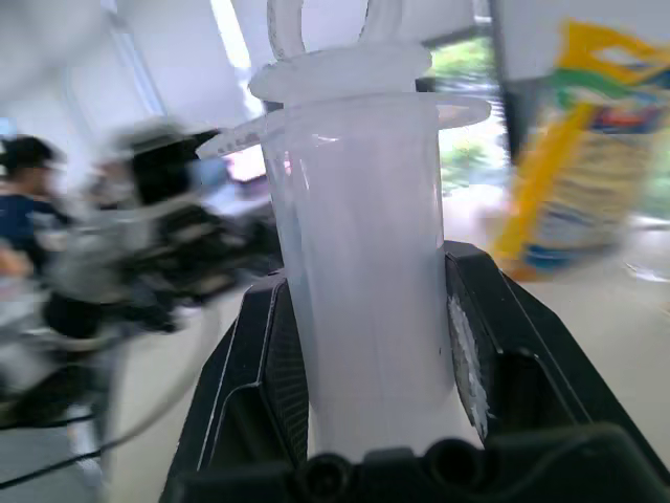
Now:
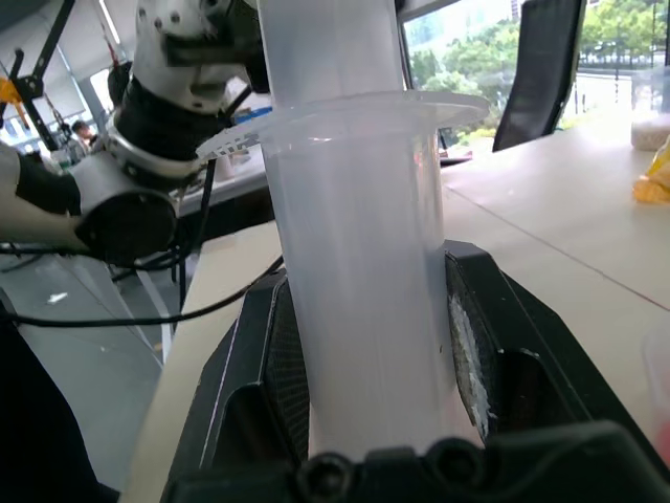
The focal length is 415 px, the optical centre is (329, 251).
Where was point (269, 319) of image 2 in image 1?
on the gripper
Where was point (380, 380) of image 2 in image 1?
moved
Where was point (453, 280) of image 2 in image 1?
on the gripper
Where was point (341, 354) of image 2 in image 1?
moved
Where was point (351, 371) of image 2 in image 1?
moved
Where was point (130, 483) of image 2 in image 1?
out of view
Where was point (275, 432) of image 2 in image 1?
on the gripper
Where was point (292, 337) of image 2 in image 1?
on the gripper
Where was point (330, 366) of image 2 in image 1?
moved
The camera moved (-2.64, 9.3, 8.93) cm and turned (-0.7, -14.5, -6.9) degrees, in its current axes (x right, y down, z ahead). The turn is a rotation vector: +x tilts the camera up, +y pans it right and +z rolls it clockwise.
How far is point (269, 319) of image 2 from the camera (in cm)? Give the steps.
Same point in image 1: it moves with the camera, so can't triangulate
Depth ≈ 7.5 cm
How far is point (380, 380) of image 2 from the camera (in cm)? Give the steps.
Same point in image 1: it moved, so can't triangulate
Depth ≈ 8.0 cm
